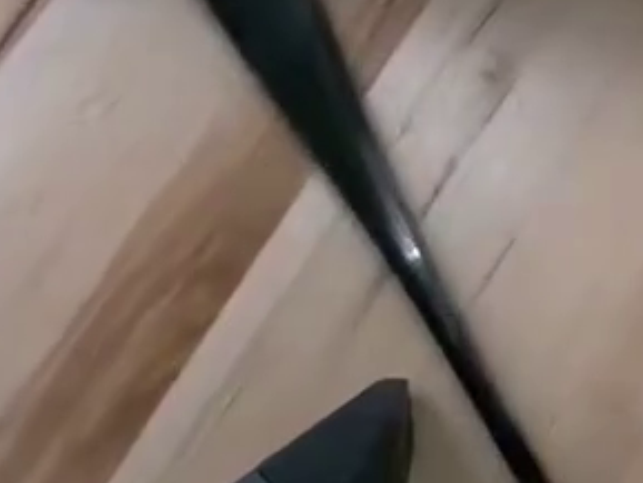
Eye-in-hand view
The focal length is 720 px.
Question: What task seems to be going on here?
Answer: The gripper seems to be close to a long dark object, perhaps to pick it up or put it down, though one photo can't confirm this.

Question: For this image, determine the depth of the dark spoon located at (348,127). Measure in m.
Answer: 0.105 m

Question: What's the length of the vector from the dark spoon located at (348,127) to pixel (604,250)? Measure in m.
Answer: 0.043 m

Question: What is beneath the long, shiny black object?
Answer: A wooden surface is beneath it.

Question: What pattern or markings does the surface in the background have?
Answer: It has diagonal bands of pale and brown wood with some thin dark grain lines or cracks.

